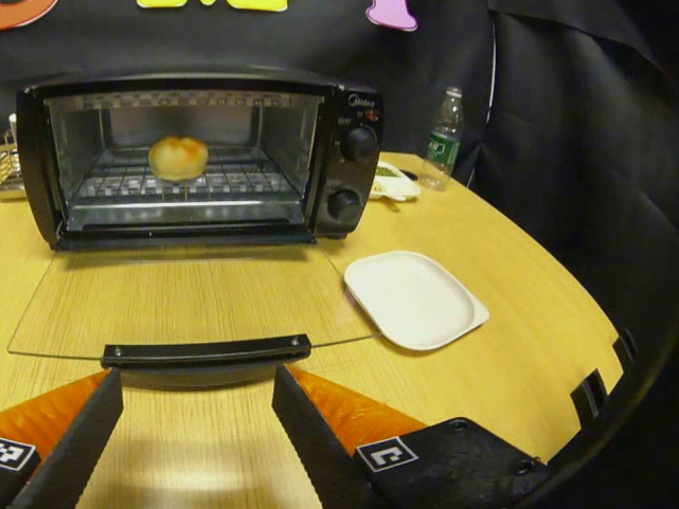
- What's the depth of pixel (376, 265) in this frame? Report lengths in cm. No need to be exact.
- about 35 cm
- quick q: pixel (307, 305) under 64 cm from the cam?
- yes
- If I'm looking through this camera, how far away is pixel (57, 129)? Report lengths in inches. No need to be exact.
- about 7 in
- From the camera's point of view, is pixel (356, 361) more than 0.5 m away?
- no
